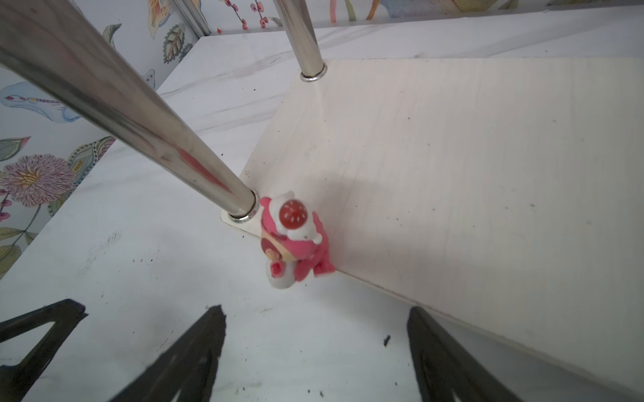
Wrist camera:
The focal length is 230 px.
Query: Tool tip moves 3 inches along its heading. Still short of the pink toy afterwards?
a. Yes
b. No
Result: b
